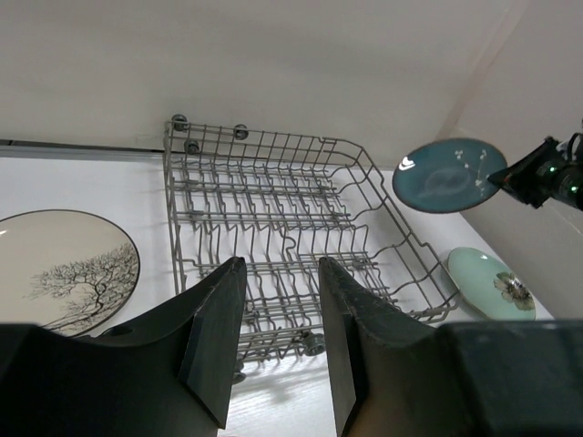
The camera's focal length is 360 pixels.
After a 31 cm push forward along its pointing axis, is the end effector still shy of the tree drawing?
no
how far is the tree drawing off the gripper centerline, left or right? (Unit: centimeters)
26 cm to the left
